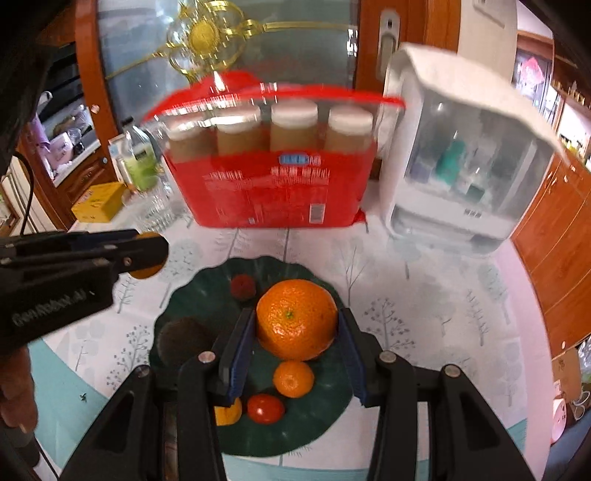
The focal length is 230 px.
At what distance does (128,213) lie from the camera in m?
0.407

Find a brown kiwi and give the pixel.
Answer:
(183,339)

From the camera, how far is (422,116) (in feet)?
0.634

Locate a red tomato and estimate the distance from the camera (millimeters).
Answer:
[265,408], 178 millimeters

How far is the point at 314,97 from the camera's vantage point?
0.207 meters

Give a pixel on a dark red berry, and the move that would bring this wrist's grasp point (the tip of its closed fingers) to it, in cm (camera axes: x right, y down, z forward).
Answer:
(243, 287), offset (-6.5, 0.3, 13.5)

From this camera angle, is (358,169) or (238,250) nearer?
(358,169)

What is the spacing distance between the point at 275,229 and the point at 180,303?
0.188 m

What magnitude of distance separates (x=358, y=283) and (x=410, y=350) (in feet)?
0.377

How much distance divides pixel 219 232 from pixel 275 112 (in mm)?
216

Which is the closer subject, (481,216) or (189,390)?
(189,390)

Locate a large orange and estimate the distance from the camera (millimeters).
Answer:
(297, 318), 107 millimeters

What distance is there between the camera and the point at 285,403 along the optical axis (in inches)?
7.80

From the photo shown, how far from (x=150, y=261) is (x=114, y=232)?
4.2cm

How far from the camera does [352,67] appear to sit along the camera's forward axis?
1.022 ft

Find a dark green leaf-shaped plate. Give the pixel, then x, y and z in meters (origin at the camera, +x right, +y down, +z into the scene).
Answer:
(192, 292), at (-0.135, 0.050, 0.268)

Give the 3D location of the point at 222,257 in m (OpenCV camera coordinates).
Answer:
(-0.112, 0.004, 0.329)

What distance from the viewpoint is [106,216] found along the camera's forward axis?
1.248ft

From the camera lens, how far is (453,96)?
0.479 ft

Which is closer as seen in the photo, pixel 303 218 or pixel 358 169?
pixel 358 169

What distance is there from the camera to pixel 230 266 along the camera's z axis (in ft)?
0.953

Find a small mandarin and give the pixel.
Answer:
(294, 378)

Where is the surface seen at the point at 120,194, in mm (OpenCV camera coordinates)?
(-430, -145, 413)
